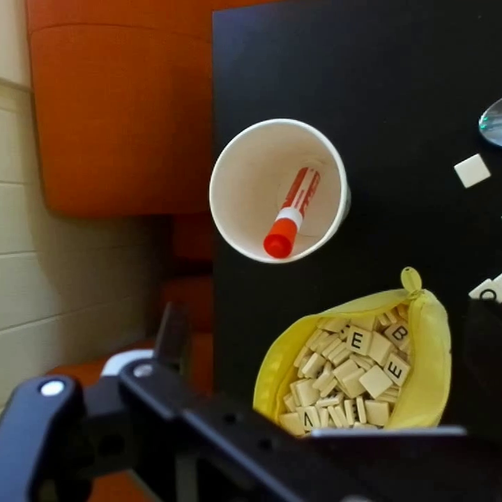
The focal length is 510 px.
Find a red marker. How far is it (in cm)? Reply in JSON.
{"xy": [295, 210], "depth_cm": 33.5}
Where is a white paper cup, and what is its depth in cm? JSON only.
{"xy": [240, 182], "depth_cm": 36.0}
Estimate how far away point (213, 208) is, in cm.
33.2
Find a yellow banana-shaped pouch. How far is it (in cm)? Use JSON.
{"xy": [432, 355], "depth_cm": 34.9}
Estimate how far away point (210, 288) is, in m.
0.77
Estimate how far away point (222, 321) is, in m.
0.46
